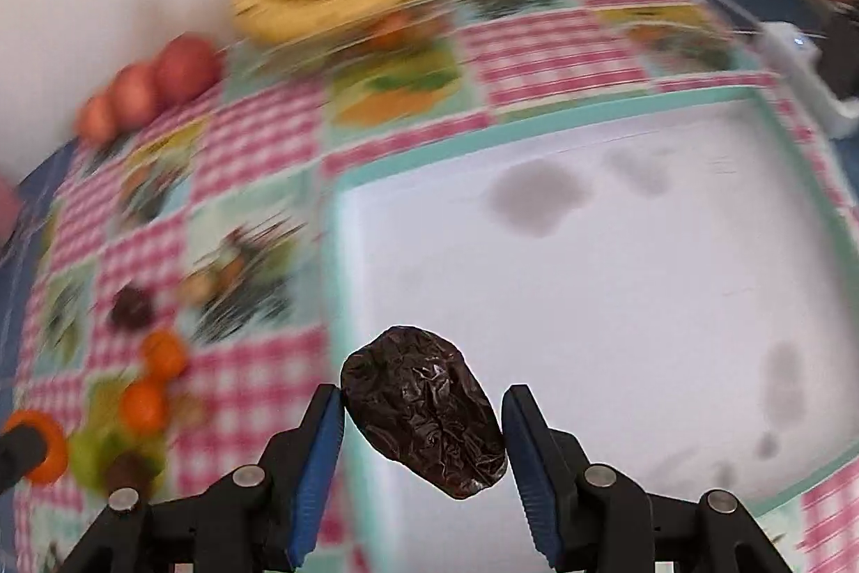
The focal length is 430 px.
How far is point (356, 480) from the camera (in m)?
0.18
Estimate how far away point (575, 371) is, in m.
0.20
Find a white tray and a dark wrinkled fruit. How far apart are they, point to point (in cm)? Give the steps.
White tray: pixel (658, 268), depth ≈ 20.6 cm
Dark wrinkled fruit: pixel (414, 399), depth ≈ 10.8 cm
Gap across the image ≈ 13.7 cm
Depth gap = 20.6 - 10.8 = 9.8 cm
Total distance = sqrt(gap across the image^2 + depth gap^2) = sqrt(13.7^2 + 9.8^2) = 16.8 cm
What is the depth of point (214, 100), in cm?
38.2
